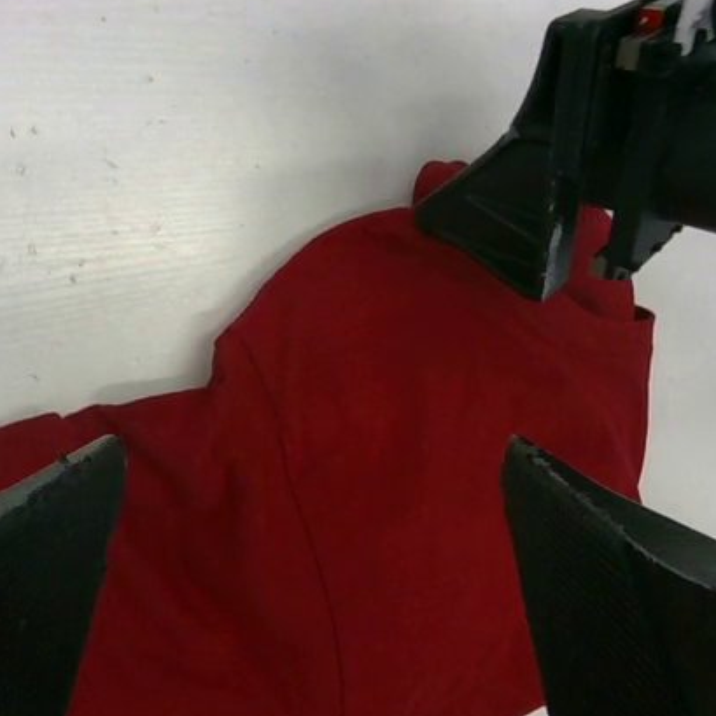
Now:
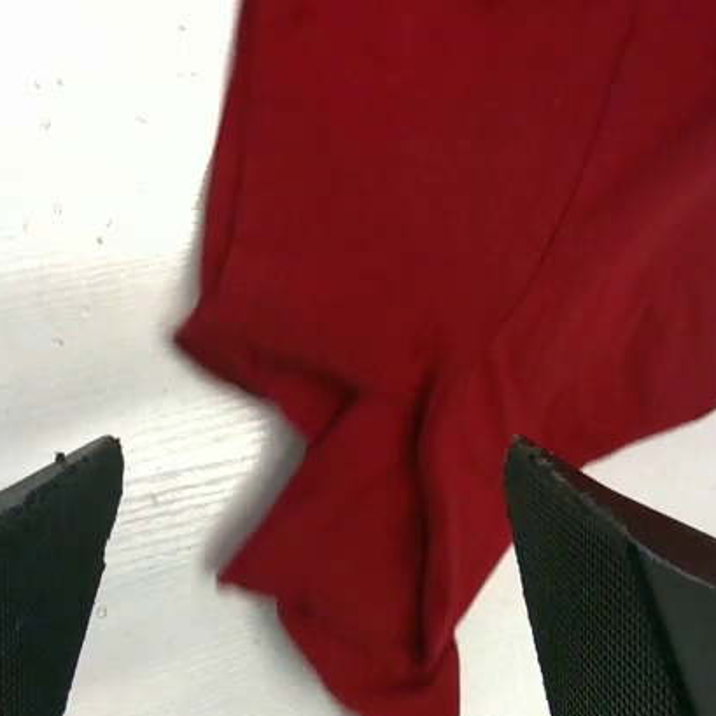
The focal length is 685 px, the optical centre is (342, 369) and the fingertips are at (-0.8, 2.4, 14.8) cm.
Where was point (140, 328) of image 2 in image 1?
[114, 362]
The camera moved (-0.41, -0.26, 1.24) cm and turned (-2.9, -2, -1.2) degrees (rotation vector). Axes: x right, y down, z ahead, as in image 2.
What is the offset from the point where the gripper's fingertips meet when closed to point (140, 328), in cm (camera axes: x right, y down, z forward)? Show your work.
Same point in image 1: (114, 362)
Lens distortion: small
Corrected for the turn = (114, 362) rotated by (2.9, 2, 1.2) degrees = (140, 323)
Shift in y = 323 - 328 = -5 px, too small to triangulate
Estimated depth: about 26.5 cm
Right of the camera = (x - centre x) * depth / focal length = (140 - 342) * 26.5 / 685 = -7.8 cm
Down from the camera = (y - centre y) * depth / focal length = (328 - 369) * 26.5 / 685 = -1.6 cm
Offset = (right, down, depth) - fingertips = (-7.8, -1.6, 26.5) - (-0.8, 2.4, 14.8) = (-7.0, -4.0, 11.7) cm
Would the fingertips close on that exact spot? no
